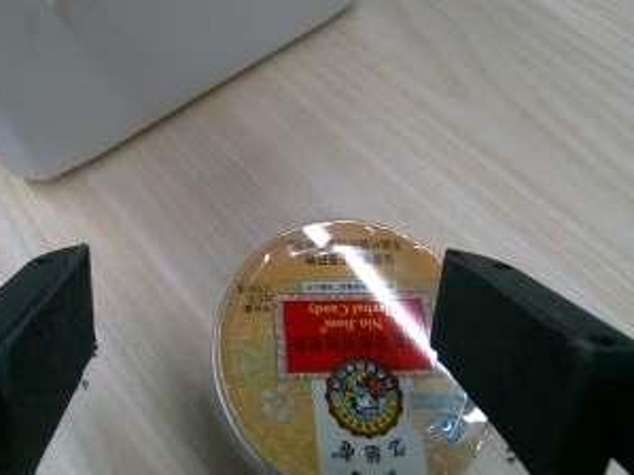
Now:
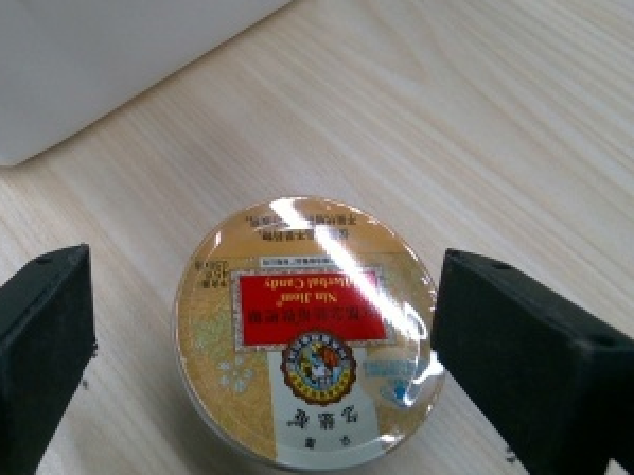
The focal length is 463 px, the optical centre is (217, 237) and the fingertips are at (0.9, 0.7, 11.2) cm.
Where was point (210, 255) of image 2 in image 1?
[253, 279]
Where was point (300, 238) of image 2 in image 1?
[343, 263]
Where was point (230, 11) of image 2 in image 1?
[269, 29]
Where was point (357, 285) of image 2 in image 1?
[402, 312]
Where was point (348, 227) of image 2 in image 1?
[393, 253]
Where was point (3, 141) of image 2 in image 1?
[39, 155]
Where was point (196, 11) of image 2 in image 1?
[236, 29]
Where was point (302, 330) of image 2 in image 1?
[347, 358]
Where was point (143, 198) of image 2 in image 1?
[180, 216]
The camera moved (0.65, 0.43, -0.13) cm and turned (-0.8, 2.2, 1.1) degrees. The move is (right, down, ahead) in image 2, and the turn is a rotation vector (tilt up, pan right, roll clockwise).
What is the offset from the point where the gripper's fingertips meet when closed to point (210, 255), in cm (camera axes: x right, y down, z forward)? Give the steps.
Match in image 1: (253, 279)
Lens distortion: small
Without the rotation = (253, 279) rotated by (0.8, -2.2, -1.1) degrees = (236, 272)
Shift in x = 236 - 210 = 26 px
Pixels from centre = 236 - 217 = 19 px
Depth = (focal length × move right - pixels from centre × move ahead) / shift = (463 × 0.65 - 19 × (-0.13)) / 26 = (300.95 - (-2.47)) / 26 = 303.42 / 26 = 11.7 cm
Right of the camera = (x - centre x) × depth / focal length = (210 - 217) × 11.7 / 463 = -0.2 cm
Down from the camera = (y - centre y) × depth / focal length = (255 - 237) × 11.7 / 463 = 0.5 cm
Offset = (right, down, depth) - fingertips = (-0.2, 0.5, 11.7) - (0.9, 0.7, 11.2) = (-1.1, -0.2, 0.5) cm
Would closing now pinch that exact spot? maybe
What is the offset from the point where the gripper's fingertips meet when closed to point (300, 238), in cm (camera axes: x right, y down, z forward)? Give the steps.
Match in image 1: (343, 263)
Lens distortion: small
Without the rotation = (343, 263) rotated by (0.8, -2.2, -1.1) degrees = (324, 254)
Shift in x = 324 - 300 = 24 px
Pixels from centre = 324 - 217 = 107 px
Depth = (focal length × move right - pixels from centre × move ahead) / shift = (463 × 0.65 - 107 × (-0.13)) / 24 = (300.95 - (-13.91)) / 24 = 314.86 / 24 = 13.1 cm
Right of the camera = (x - centre x) × depth / focal length = (300 - 217) × 13.1 / 463 = 2.3 cm
Down from the camera = (y - centre y) × depth / focal length = (238 - 237) × 13.1 / 463 = 0.0 cm
Offset = (right, down, depth) - fingertips = (2.3, 0.0, 13.1) - (0.9, 0.7, 11.2) = (1.4, -0.7, 1.9) cm
Would closing now pinch that exact spot? no
